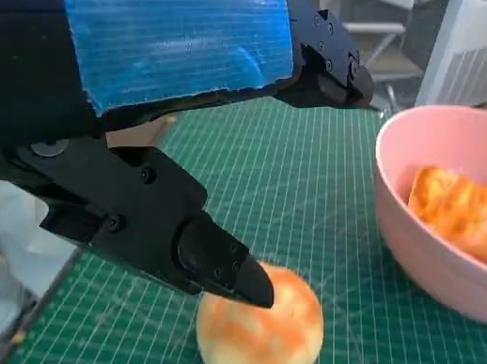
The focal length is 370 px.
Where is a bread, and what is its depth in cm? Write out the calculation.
Pixel: (237, 333)
Edge pixels: (197, 314), (322, 314)
Apparent size = 322 - 197 = 125 px
True size ≈ 7.0 cm
Distance = focal length · true size / apparent size = 370 · 7.0 / 125 = 20.7 cm
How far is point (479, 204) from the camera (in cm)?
27.9
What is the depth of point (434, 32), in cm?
140.4
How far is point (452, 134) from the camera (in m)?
0.33
